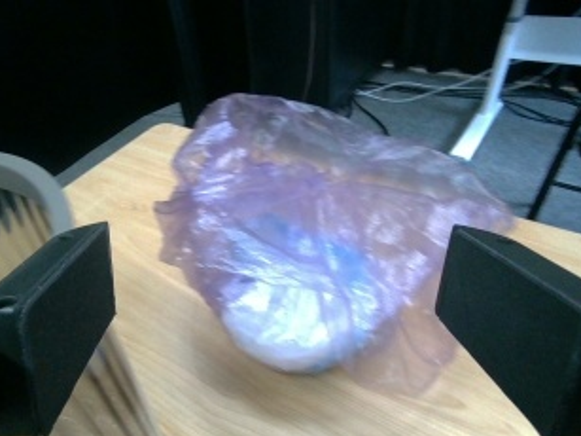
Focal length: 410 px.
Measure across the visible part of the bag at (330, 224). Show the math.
Actual size ≈ 22.7 cm
Edge pixels: (277, 368), (366, 128)
Size in the image = √((366 − 277)² + (368 − 128)²) = 256 px
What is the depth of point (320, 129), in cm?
38.7
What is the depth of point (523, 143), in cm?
154.6
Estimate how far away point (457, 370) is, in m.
0.34
